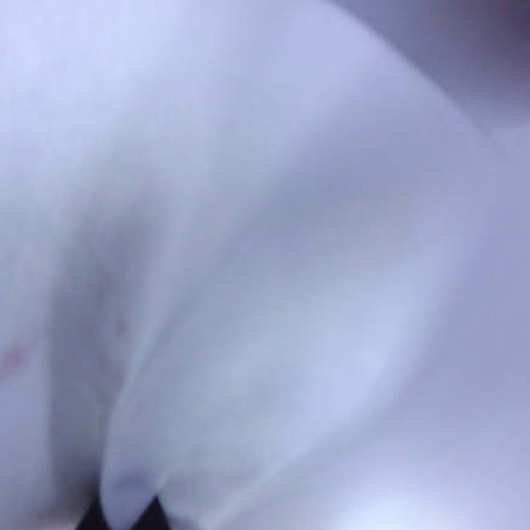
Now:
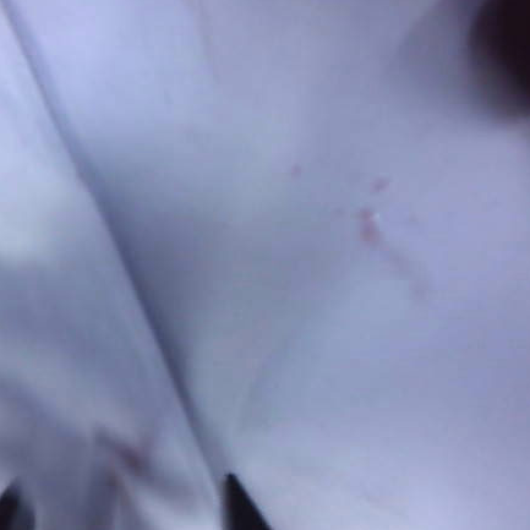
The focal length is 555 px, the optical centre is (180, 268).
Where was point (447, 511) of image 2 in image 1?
out of view
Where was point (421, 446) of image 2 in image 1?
out of view
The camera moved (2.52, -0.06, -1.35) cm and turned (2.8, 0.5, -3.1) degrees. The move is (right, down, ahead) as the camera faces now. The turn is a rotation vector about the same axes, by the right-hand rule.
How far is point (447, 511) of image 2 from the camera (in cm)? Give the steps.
In image 1: out of view, so can't triangulate
Depth ≈ 12.2 cm
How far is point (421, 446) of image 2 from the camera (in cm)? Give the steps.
In image 1: out of view, so can't triangulate
Depth ≈ 11.8 cm
